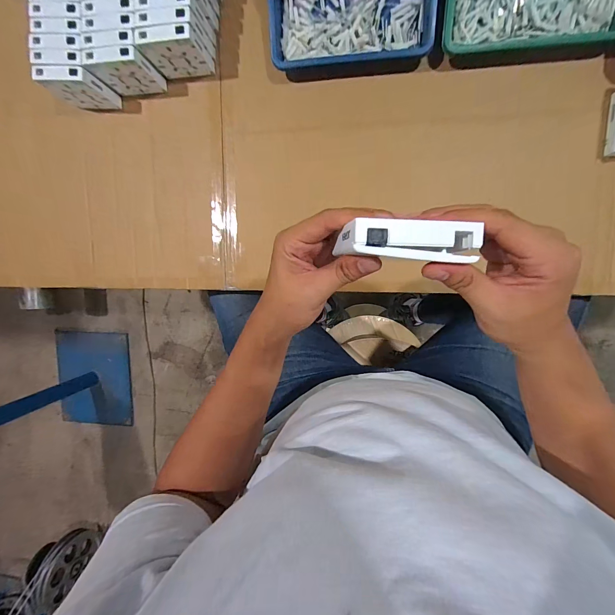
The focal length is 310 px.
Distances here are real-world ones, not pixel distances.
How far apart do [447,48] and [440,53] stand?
0.48 inches

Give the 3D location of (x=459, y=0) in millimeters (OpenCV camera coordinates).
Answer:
(215, -436, 440)

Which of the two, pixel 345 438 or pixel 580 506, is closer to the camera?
pixel 580 506

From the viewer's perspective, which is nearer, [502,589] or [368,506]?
[502,589]

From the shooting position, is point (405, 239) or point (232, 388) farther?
point (232, 388)

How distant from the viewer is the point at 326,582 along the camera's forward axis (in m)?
0.171

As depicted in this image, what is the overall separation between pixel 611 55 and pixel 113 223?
83.1cm

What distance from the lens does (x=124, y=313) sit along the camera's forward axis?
4.632 ft

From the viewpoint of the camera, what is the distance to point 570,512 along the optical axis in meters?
0.212

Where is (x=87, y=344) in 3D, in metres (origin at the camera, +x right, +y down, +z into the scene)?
(-1.008, 0.169, 1.422)

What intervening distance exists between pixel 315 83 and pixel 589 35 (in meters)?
0.378

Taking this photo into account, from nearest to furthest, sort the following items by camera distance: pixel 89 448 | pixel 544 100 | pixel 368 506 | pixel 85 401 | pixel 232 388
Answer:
pixel 368 506, pixel 232 388, pixel 544 100, pixel 85 401, pixel 89 448

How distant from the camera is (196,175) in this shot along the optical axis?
1.833ft

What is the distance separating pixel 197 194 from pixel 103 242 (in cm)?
20.8

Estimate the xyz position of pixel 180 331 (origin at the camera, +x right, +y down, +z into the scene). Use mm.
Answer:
(-571, 107, 1396)

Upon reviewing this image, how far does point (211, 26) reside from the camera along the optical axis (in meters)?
0.499

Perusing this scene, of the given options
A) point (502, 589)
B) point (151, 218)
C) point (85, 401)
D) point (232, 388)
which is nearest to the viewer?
point (502, 589)

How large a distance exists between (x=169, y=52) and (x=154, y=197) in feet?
0.732

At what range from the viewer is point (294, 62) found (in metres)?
0.487

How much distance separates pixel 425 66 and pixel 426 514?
58.5cm

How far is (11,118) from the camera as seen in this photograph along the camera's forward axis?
600 mm

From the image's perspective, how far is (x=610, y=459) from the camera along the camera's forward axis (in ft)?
0.882

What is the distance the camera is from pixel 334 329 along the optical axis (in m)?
0.946
